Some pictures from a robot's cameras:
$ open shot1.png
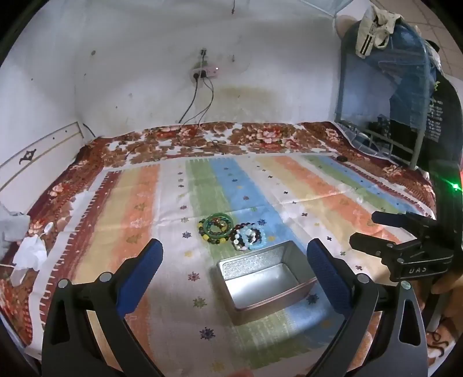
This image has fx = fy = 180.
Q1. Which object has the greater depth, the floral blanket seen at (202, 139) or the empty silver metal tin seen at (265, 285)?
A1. The floral blanket.

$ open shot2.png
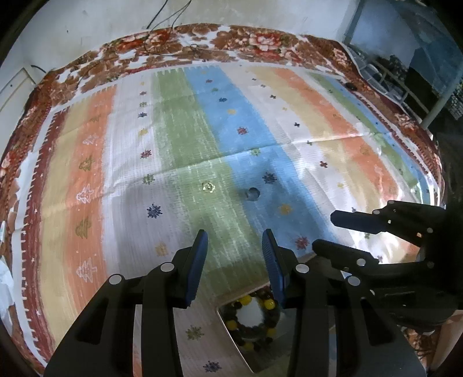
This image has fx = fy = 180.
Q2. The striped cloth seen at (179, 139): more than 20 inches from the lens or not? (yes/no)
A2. No.

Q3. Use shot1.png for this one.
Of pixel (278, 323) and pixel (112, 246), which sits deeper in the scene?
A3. Pixel (112, 246).

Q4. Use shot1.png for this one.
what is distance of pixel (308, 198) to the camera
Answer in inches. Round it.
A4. 22 inches.

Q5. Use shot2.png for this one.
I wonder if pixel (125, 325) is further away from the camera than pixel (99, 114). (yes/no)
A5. No.

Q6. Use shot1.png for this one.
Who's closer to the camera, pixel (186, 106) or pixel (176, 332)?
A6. Pixel (176, 332).

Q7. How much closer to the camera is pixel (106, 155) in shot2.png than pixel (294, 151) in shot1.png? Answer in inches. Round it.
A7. 29 inches.

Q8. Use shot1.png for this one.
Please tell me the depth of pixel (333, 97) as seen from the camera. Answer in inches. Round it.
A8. 50 inches.

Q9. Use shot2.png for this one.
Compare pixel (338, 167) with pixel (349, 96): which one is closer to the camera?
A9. Pixel (338, 167).

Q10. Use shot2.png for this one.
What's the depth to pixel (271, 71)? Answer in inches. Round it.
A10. 21 inches.

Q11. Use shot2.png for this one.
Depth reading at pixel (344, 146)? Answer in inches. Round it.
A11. 15 inches.

